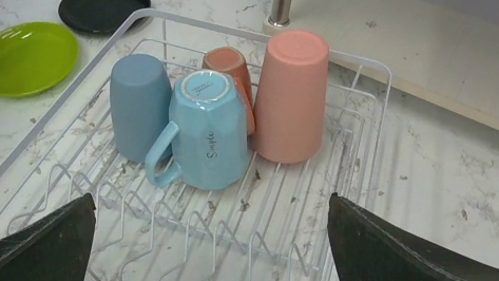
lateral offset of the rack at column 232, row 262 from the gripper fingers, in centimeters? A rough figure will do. right 2 centimeters
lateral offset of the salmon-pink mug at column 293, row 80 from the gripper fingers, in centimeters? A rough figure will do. right 8 centimeters
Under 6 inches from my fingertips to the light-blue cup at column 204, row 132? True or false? false
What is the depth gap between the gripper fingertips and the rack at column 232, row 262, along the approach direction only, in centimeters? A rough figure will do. around 10 centimeters
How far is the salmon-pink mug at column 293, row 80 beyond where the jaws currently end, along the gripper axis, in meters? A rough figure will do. around 0.22 meters
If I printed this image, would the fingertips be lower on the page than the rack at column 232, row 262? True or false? false
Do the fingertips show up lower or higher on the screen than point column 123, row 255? higher
